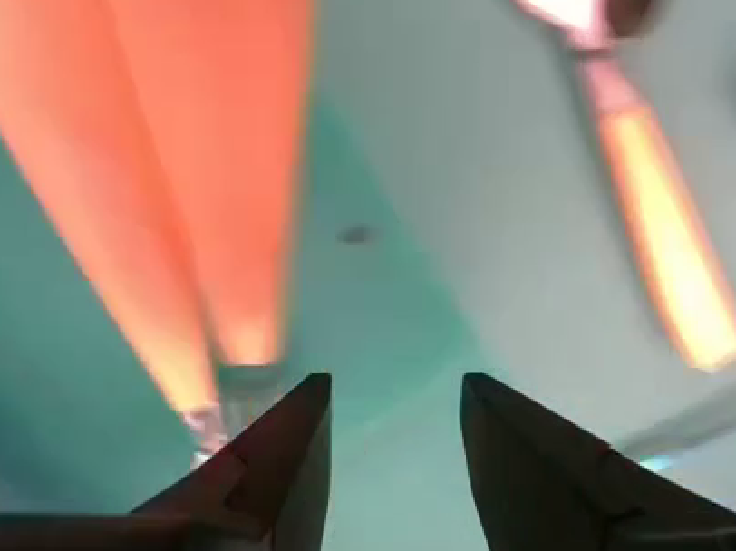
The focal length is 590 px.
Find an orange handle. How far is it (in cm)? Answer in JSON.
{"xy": [687, 287], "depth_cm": 19.7}
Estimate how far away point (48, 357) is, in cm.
17.9
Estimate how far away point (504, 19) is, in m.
0.147
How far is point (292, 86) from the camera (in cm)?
13.8
